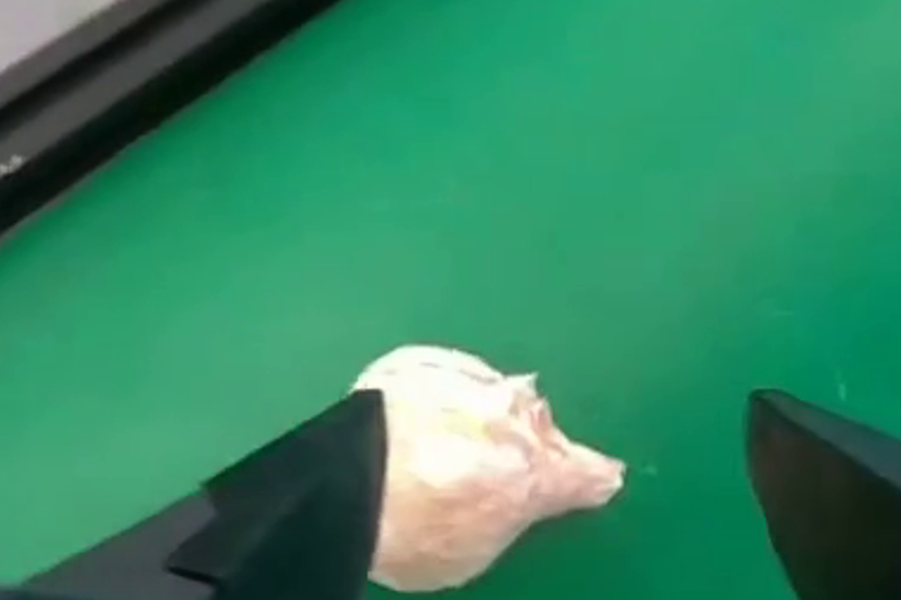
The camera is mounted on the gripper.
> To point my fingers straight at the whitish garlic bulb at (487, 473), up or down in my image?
Go down.
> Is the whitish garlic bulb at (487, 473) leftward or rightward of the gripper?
Left, as far as I can tell.
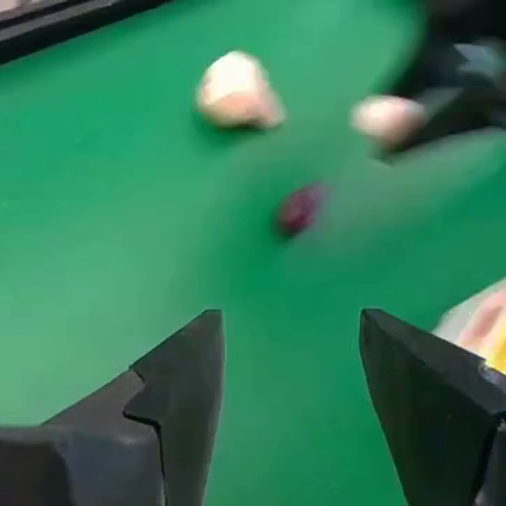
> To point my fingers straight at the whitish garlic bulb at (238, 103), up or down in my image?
Go up.
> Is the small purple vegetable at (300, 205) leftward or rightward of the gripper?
Right, as far as I can tell.
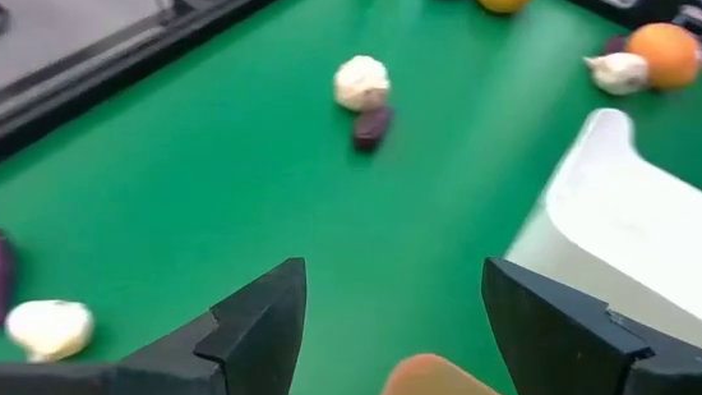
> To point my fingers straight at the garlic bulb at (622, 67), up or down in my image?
Go up.
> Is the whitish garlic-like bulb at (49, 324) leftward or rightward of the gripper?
Left, as far as I can tell.
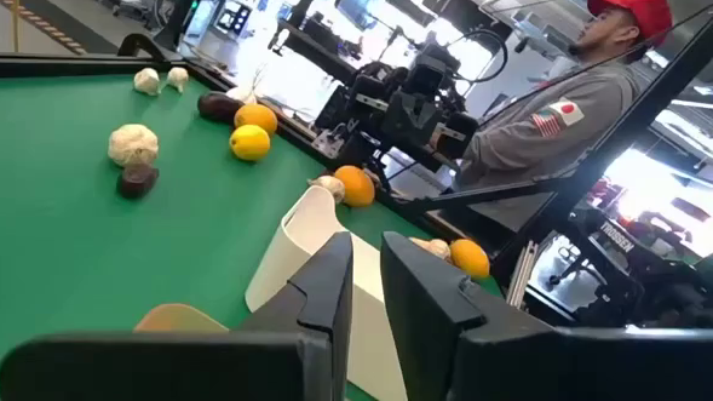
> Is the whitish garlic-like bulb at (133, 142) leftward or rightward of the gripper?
Left, as far as I can tell.
